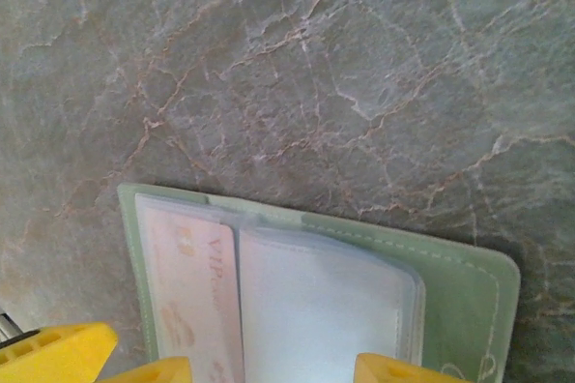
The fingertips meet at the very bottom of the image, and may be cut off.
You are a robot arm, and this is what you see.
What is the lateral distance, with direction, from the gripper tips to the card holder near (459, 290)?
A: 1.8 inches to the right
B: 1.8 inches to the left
A
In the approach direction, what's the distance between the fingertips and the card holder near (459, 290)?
0.3 inches
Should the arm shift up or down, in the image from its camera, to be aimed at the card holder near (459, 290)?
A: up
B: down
A
